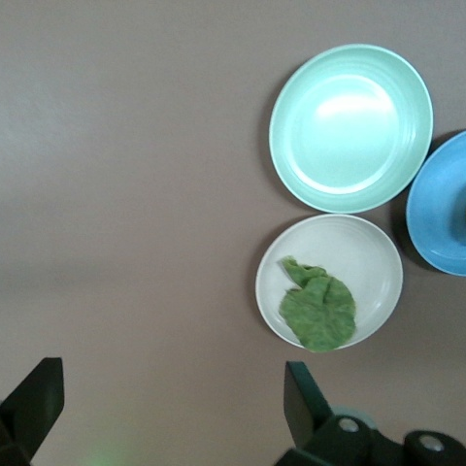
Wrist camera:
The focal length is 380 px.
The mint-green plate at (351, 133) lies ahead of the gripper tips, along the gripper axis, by 32.4 cm.
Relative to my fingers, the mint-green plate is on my right.
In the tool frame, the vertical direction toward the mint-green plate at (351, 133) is up.
